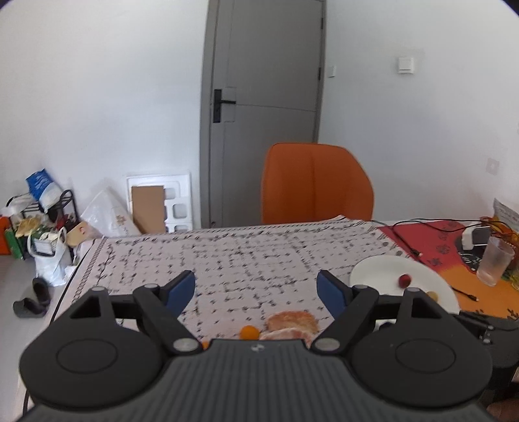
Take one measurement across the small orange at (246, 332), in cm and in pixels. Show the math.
True size ≈ 2.5 cm
Edge pixels: (239, 332), (260, 333)
Size in pixels = √((260 − 239)² + (333 − 332)²) = 21 px
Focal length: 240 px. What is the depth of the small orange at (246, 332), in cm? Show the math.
Distance from the camera = focal length × true size / size in pixels = 240 × 2.5 / 21 = 28.6 cm
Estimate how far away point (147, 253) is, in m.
0.427
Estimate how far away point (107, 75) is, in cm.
117.7
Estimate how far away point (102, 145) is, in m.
1.370
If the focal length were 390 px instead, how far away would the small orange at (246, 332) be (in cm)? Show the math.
Distance from the camera = focal length × true size / size in pixels = 390 × 2.5 / 21 = 46.4 cm
